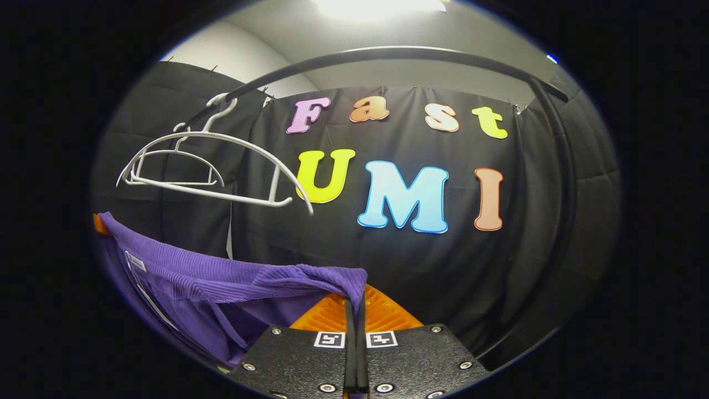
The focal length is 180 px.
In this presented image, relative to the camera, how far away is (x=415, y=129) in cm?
81.7

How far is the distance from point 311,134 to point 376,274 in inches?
37.29

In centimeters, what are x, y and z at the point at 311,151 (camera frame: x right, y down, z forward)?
(-25.8, -34.8, 97.4)

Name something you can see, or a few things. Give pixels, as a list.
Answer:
- rail [388,55]

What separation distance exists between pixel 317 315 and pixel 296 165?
0.98m

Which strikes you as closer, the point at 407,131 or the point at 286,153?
the point at 407,131

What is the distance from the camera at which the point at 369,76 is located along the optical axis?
2317 millimetres

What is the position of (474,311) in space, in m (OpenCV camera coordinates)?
(0.654, 0.669, 0.624)

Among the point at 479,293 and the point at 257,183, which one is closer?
the point at 479,293

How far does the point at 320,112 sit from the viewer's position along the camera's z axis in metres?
1.03

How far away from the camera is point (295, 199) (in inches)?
34.15

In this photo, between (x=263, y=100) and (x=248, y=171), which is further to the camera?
(x=263, y=100)

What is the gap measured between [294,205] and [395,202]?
0.49 m

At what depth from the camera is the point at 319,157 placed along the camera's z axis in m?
0.94

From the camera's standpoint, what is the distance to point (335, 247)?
2.498 feet

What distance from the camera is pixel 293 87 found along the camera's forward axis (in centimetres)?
213.7

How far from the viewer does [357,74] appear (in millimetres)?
2277

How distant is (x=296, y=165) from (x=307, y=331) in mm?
1004
